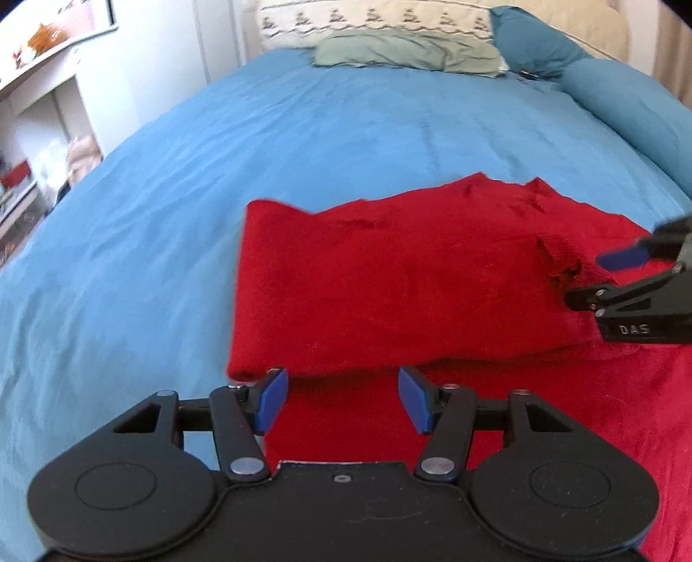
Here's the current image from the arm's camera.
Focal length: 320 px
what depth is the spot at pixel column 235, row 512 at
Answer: I'd estimate 4.6 cm.
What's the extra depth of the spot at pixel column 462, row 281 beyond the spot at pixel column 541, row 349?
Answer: Roughly 3.6 cm farther from the camera.
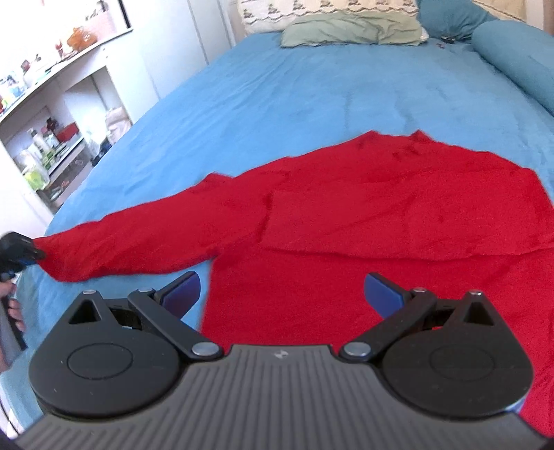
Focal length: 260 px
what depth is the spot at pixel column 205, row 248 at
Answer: I'd estimate 31.0 cm.
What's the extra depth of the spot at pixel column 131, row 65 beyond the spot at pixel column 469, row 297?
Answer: Roughly 59.4 cm farther from the camera.
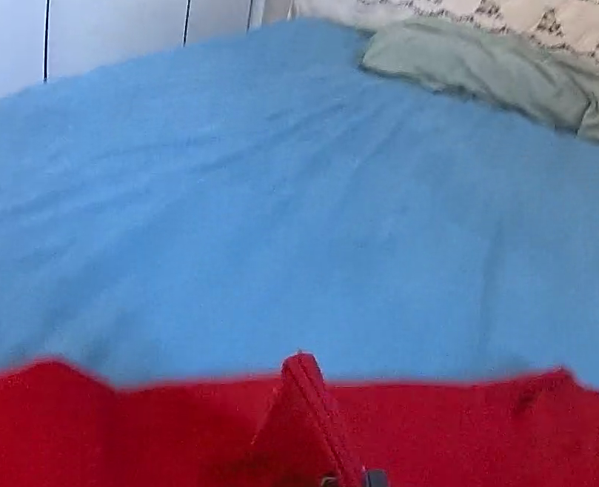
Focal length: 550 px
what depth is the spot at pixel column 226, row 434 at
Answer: I'd estimate 21.2 cm.
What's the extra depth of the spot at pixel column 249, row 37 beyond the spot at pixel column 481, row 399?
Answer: Roughly 76.6 cm farther from the camera.
